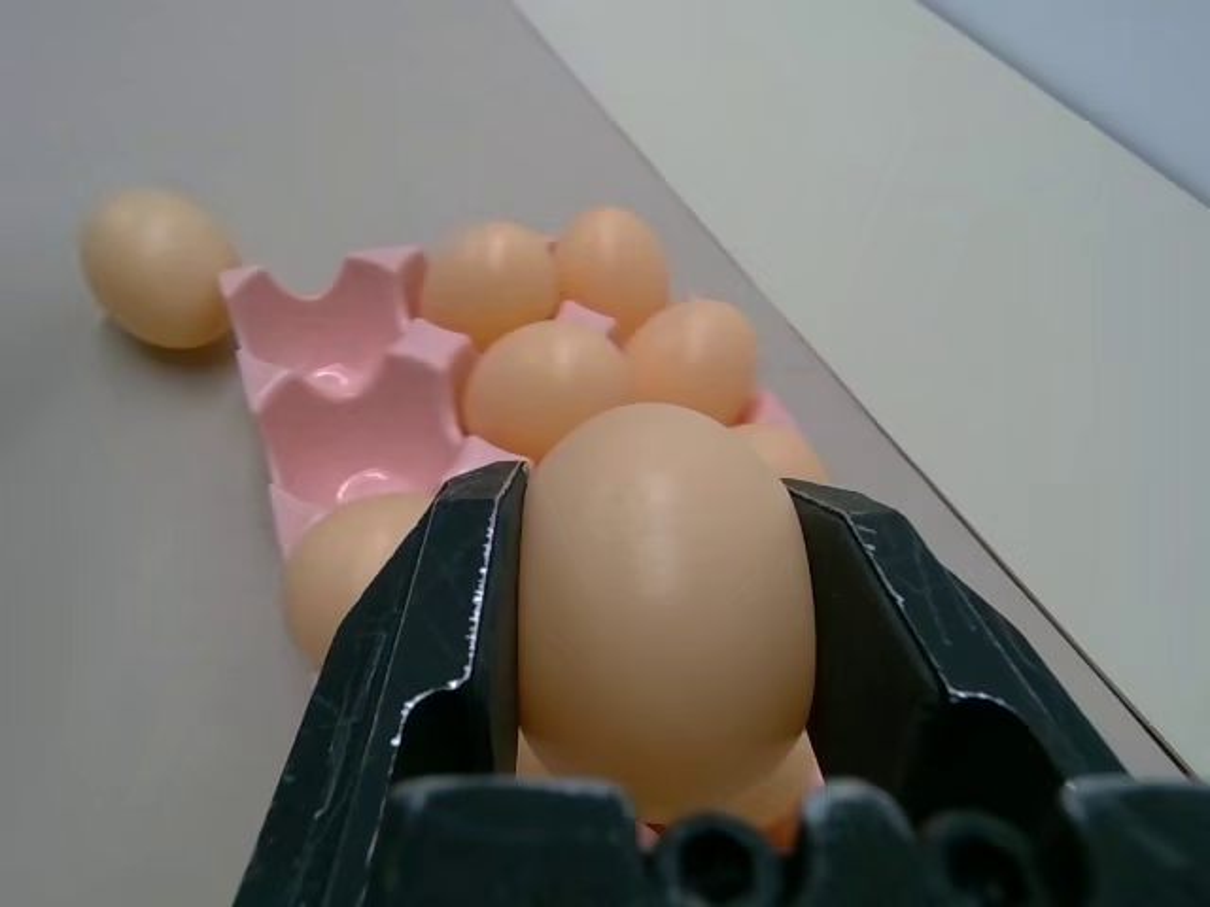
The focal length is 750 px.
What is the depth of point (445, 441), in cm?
19.4
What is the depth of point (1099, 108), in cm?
53.1
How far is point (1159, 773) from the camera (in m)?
0.202
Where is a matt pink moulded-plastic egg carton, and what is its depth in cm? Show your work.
Location: (354, 424)
Endpoints: (254, 413), (456, 333)
Size in the image = √((456 − 254)² + (413 − 333)²) = 217 px
Actual size ≈ 5.7 cm
Depth = focal length × actual size ÷ size in the image = 750 × 5.7 ÷ 217 = 19.7 cm
